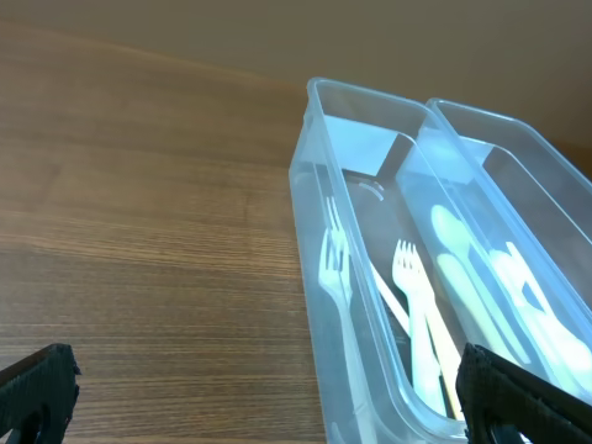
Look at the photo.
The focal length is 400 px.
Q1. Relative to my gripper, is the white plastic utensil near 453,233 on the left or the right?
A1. right

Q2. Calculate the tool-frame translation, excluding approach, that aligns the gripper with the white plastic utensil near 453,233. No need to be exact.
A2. right 19 centimeters / down 11 centimeters

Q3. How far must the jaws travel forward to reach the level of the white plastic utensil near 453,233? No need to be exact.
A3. 29 centimeters

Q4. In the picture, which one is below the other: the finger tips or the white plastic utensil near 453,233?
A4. the finger tips

